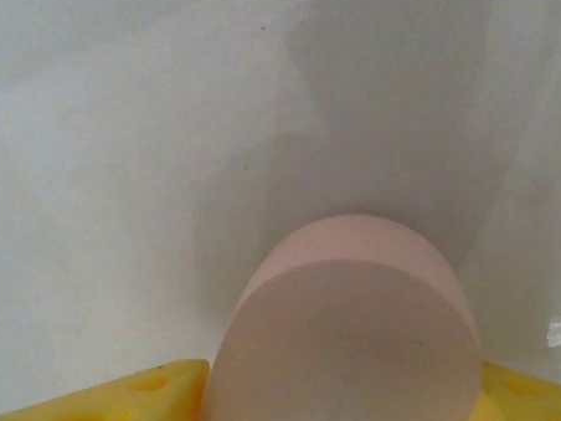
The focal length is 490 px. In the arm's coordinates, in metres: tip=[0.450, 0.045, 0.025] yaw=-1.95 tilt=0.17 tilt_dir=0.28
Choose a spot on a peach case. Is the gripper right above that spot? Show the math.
Peach case: pixel (343, 373)
Going straight down, the gripper lands at: (334, 384)
Offset right in the picture ≈ 0.002 m
Offset up in the picture ≈ 0.018 m
Picture right, in the arm's axes = (cos(yaw), sin(yaw)) = (cos(-1.95), sin(-1.95)) = (-0.370, -0.929)
Picture up, in the arm's axes = (-sin(yaw), cos(yaw)) = (0.929, -0.370)
Move = offset right · picture right + offset up · picture up = 0.002 · (-0.370, -0.929) + 0.018 · (0.929, -0.370) = (0.016, -0.009) m
New position = tip + move = (0.450, 0.045) + (0.016, -0.009) = (0.466, 0.036) m
Distance to move = √(0.016² + (-0.009)²) = 0.018 m
Lined up (within 0.02 m)? 0.018 < 0.02, so yes
